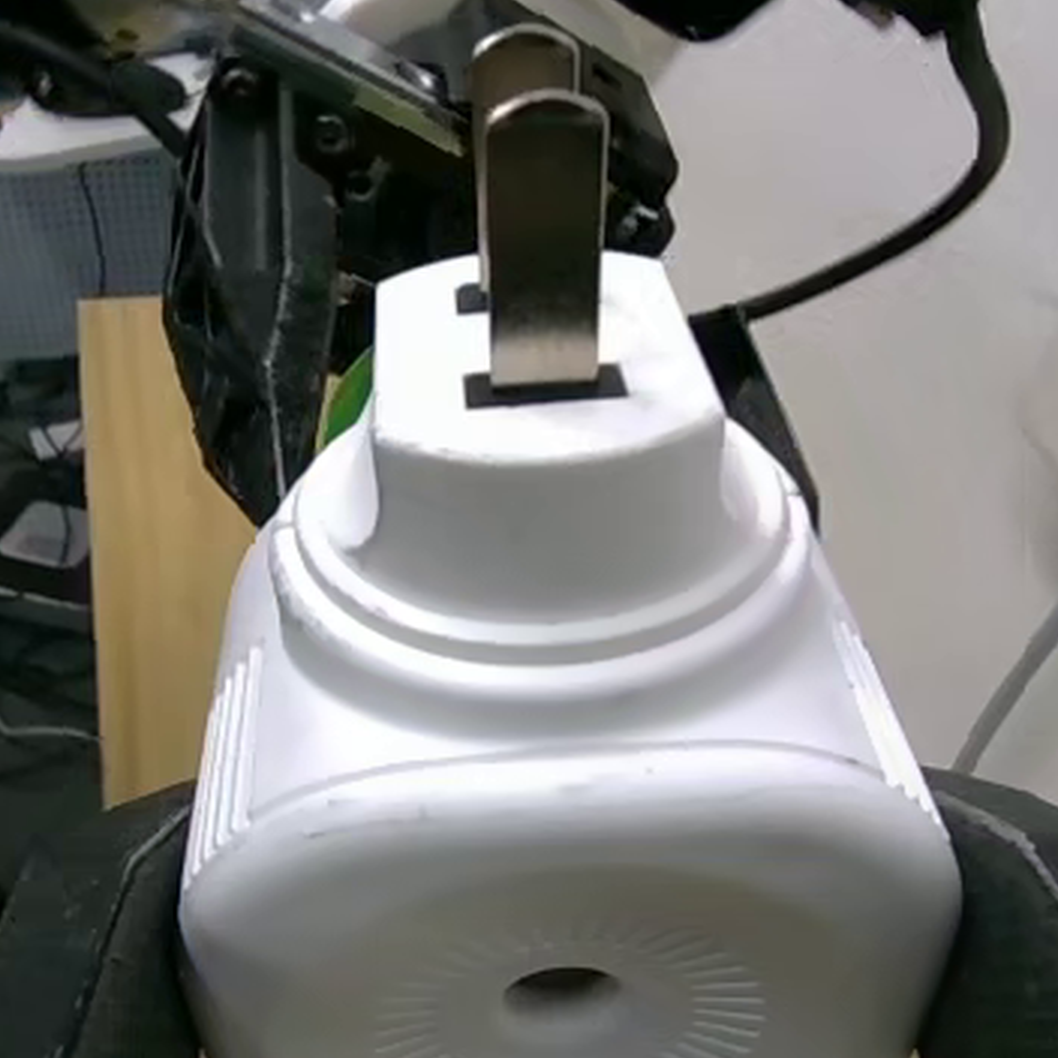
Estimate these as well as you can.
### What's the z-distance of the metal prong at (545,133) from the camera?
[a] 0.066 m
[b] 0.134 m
a

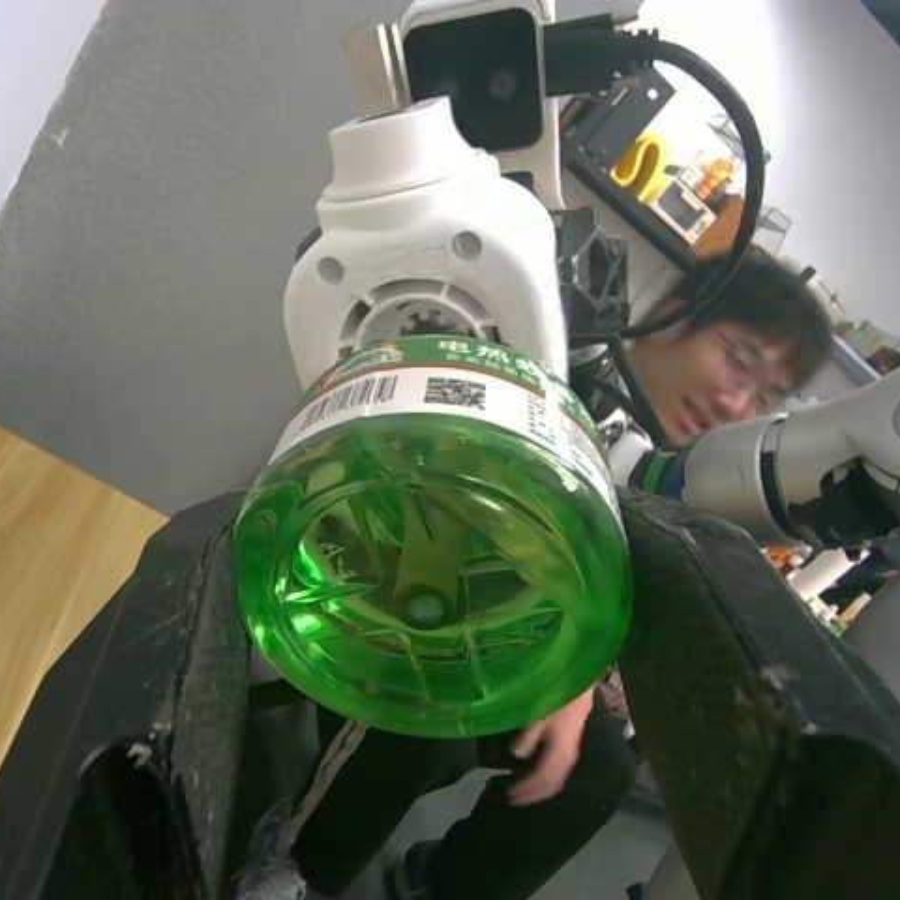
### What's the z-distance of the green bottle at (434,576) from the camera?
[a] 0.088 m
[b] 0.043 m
a

